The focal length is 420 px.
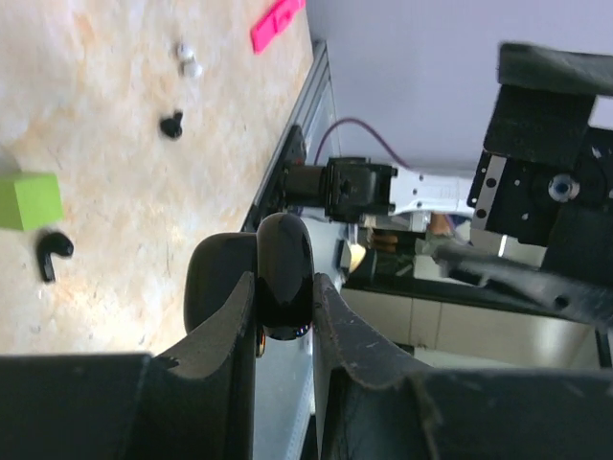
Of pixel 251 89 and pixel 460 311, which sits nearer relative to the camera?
pixel 251 89

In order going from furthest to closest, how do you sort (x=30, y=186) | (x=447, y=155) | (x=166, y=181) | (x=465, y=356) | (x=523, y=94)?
1. (x=465, y=356)
2. (x=447, y=155)
3. (x=166, y=181)
4. (x=523, y=94)
5. (x=30, y=186)

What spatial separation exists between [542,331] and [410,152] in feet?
13.89

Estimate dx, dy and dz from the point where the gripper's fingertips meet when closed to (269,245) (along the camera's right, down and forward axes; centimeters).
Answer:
(-0.7, -1.3, 0.5)

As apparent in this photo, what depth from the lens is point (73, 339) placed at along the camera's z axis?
10.42 inches

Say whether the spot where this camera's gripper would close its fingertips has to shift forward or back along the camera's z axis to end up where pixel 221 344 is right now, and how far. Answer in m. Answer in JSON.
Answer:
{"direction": "back", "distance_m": 0.064}

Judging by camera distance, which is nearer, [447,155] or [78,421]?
[78,421]

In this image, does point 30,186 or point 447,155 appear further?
point 447,155

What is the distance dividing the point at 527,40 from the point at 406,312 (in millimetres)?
4096

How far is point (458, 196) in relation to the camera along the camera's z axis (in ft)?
1.87

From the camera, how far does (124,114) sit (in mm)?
289

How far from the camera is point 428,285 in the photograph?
4.62 meters

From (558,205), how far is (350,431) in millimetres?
242

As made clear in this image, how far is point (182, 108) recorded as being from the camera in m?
0.36

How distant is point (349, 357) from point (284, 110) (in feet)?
1.83

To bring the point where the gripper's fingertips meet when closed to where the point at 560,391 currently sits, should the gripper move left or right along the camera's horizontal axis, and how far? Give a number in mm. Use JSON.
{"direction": "right", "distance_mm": 28}

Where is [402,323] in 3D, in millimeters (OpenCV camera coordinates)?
(1035, 1011, 4531)

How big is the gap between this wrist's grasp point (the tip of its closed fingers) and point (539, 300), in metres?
0.15

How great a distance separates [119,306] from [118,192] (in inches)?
3.37

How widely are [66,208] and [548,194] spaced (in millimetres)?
296

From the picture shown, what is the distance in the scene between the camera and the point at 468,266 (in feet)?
0.66

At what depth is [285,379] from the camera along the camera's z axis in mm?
709

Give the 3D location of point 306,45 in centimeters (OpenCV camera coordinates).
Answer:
(0.0, -29.7, 66.5)

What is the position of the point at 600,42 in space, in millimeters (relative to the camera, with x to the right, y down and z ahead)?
(440, -282, 637)

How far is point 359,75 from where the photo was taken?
0.78 m

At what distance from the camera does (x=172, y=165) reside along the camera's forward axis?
0.35 meters

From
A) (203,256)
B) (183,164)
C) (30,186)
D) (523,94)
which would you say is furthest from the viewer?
(183,164)
